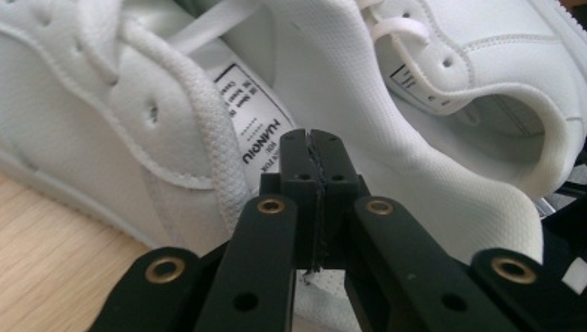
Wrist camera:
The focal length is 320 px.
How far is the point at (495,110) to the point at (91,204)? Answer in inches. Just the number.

10.2

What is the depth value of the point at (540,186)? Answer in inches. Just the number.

7.4

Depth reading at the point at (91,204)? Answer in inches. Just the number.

4.9

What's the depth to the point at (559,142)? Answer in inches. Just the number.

7.0

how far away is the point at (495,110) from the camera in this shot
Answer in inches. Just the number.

9.3

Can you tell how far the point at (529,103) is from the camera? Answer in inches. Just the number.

6.9

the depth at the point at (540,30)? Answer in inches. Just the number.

6.9

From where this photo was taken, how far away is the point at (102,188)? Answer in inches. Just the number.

4.6

